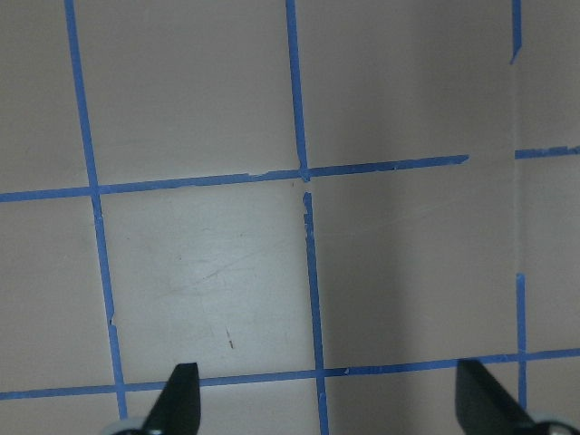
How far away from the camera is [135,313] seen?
0.491 metres

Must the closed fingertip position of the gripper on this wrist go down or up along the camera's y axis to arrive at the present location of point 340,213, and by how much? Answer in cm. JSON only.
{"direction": "up", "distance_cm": 6.4}

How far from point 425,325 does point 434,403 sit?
9.8cm

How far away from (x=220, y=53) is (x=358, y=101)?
15.9 centimetres

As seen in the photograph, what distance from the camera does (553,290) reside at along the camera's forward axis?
0.486 meters

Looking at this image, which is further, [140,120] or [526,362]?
[526,362]

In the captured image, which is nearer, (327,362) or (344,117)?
(344,117)

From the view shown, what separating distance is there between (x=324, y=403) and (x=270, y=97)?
36.3 centimetres

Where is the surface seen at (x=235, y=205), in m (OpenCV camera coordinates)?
(-0.065, -0.016, 0.476)

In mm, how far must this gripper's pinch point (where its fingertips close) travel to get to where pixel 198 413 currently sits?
48

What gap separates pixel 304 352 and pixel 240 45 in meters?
0.355

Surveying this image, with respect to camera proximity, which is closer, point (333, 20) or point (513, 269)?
point (333, 20)

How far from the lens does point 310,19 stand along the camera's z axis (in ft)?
1.484

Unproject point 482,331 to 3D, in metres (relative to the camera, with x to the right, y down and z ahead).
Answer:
(0.223, 0.131, 0.492)

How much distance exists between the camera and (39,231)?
1.572ft

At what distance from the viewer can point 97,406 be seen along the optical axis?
19.86 inches

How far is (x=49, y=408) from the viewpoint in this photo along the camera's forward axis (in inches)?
19.87

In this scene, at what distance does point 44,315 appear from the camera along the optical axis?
1.611 feet

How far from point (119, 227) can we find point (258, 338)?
0.206 meters

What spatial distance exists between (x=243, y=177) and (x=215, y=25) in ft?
0.541

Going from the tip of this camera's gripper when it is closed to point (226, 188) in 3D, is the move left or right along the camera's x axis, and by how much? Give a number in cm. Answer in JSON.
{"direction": "left", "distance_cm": 8.7}

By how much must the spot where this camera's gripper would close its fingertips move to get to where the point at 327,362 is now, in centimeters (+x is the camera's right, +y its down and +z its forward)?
(2.9, 11.3, 33.8)

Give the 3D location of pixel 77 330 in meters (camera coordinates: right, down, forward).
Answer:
(-0.253, 0.131, 0.494)

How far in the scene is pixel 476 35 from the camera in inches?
17.84

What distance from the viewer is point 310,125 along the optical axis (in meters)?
0.466
